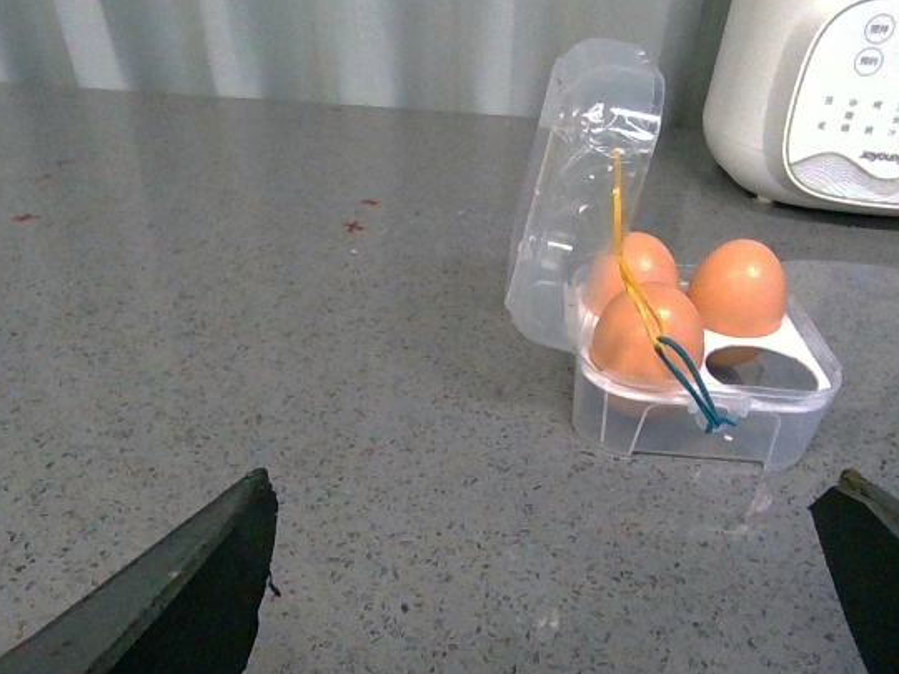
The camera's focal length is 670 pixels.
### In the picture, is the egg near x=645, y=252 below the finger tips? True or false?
False.

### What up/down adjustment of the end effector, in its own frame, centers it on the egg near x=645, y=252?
Down: 1.2 inches.

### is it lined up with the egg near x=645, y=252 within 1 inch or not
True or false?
False.

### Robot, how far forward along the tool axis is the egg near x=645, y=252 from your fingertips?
Around 7.0 inches.

